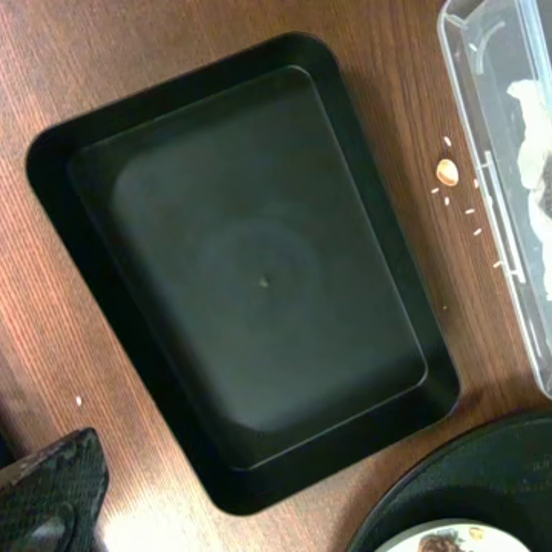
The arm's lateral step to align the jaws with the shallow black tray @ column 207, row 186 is 95 mm left.
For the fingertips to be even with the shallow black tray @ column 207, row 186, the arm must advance 251 mm.
